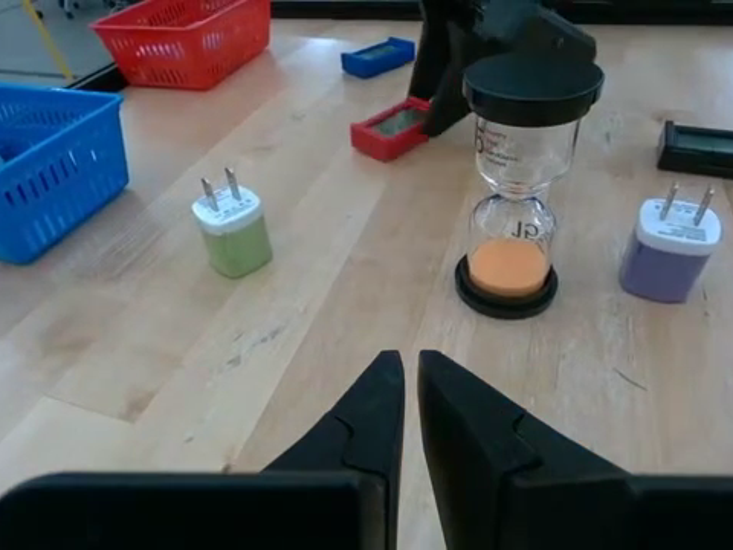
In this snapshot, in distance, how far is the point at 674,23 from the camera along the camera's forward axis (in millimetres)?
490

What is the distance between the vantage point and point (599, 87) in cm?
16.1

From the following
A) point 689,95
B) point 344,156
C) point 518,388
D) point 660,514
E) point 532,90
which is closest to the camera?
point 660,514

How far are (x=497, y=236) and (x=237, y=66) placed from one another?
1.234 feet

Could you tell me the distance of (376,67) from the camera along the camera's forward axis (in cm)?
44.2

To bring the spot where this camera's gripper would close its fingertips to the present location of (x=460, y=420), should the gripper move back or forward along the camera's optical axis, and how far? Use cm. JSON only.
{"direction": "back", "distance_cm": 3.5}

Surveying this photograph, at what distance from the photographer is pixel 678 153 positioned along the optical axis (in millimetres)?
290

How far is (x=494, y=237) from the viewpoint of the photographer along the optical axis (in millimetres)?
208

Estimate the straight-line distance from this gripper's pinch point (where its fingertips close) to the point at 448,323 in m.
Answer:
0.113

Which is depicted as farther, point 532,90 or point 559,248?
point 559,248

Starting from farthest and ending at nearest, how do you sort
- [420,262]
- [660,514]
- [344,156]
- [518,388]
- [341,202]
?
1. [344,156]
2. [341,202]
3. [420,262]
4. [518,388]
5. [660,514]

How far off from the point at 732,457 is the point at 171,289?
0.792ft

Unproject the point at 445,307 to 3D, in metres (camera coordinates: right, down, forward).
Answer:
(0.036, 0.015, 0.226)

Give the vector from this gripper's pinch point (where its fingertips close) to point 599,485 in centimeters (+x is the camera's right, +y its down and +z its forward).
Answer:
(1.0, -0.4, -7.0)

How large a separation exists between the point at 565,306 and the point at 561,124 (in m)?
0.090

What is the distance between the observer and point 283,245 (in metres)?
0.268

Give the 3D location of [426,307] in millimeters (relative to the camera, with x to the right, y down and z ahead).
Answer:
(27, 15, 226)

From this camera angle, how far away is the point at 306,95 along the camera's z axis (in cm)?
42.4

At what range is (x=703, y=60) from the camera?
41.9 cm

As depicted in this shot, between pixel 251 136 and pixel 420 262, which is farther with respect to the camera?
pixel 251 136

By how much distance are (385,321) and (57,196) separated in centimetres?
19.5

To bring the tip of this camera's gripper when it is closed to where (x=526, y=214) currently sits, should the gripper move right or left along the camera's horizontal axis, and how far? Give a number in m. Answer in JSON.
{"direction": "right", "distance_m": 0.055}

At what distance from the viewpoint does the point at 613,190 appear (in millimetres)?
287

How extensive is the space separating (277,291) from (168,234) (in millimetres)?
87

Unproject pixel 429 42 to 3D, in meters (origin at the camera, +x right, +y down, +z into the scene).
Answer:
(0.043, -0.159, 0.339)

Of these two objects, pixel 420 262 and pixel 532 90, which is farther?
pixel 420 262

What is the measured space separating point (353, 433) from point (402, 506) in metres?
0.107
